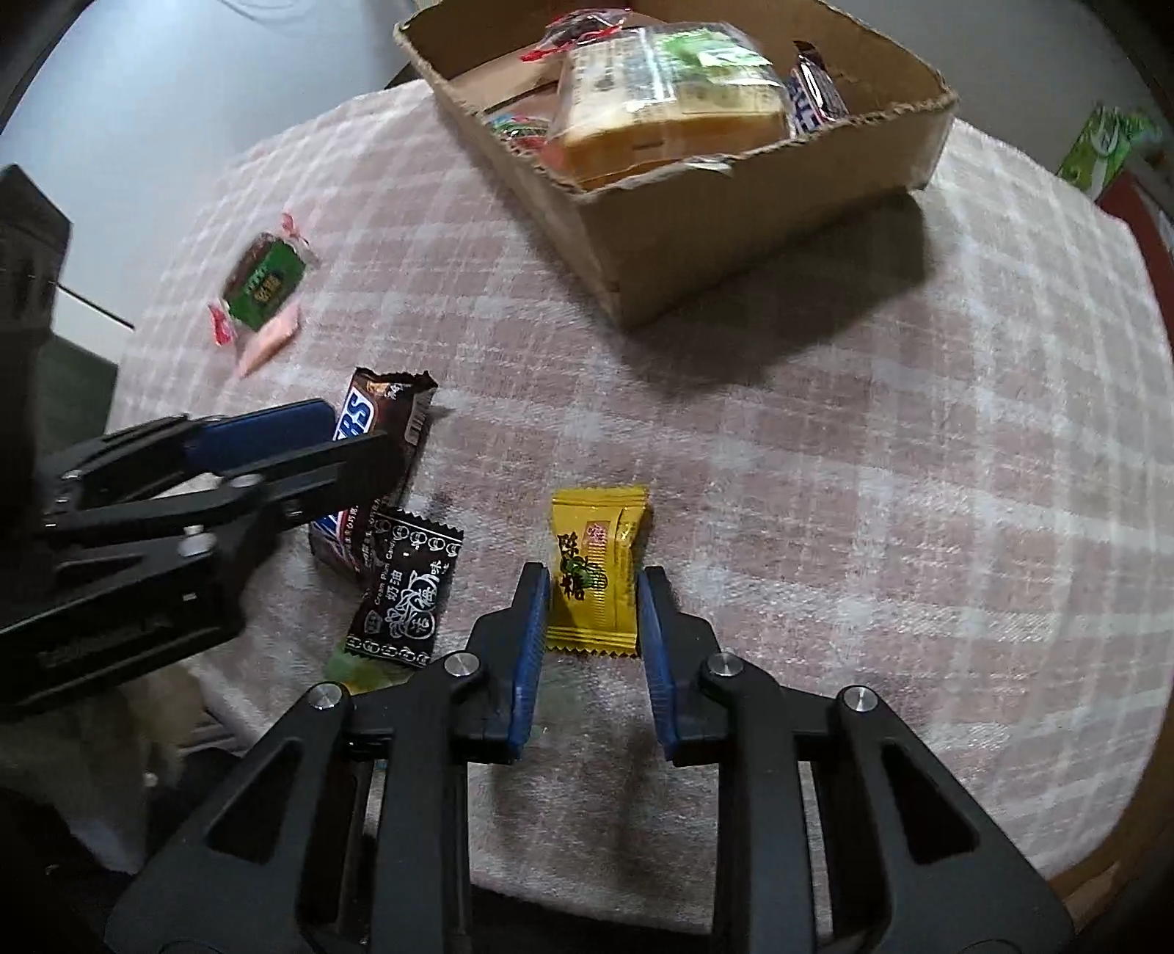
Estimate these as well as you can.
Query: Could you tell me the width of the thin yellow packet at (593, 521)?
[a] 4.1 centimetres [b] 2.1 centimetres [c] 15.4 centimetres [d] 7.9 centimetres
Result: [b]
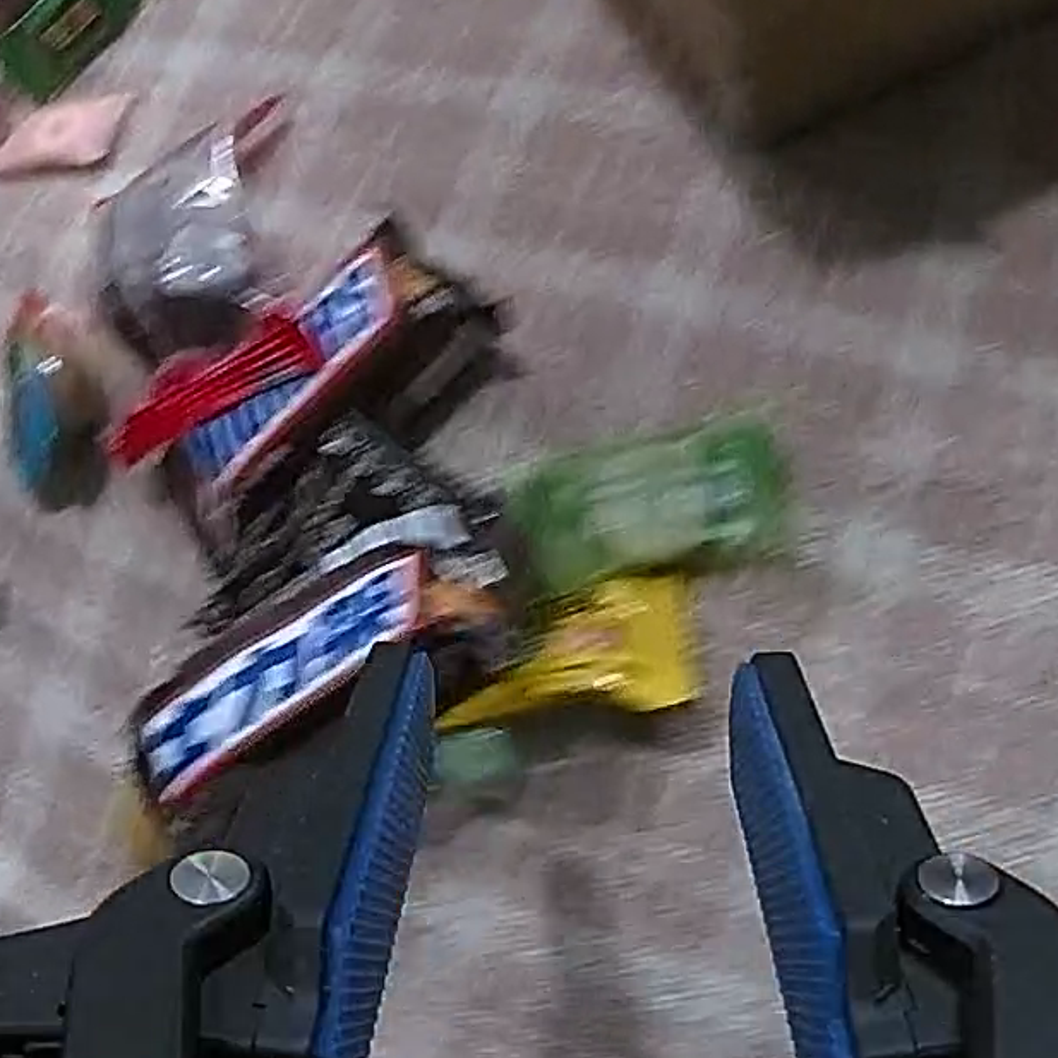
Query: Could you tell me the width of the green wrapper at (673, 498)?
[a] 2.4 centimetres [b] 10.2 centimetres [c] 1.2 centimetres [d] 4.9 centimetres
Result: [a]
